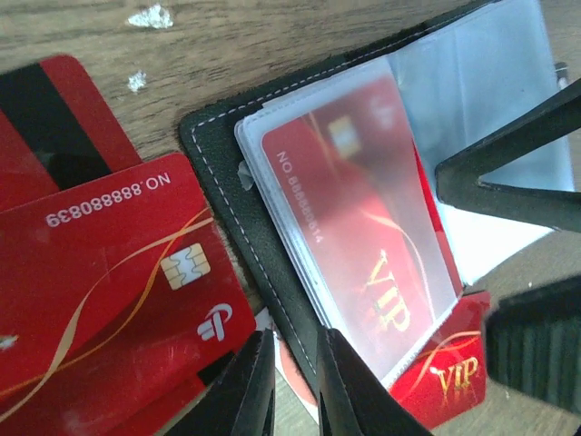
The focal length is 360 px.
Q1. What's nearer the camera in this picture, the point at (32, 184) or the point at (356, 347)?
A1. The point at (32, 184)

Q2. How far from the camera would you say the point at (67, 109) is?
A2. Approx. 7.6 centimetres

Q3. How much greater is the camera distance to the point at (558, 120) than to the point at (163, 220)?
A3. Approx. 2.2 centimetres

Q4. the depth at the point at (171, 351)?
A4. Approx. 8.9 centimetres

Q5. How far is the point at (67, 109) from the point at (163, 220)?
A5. Approx. 3.1 centimetres

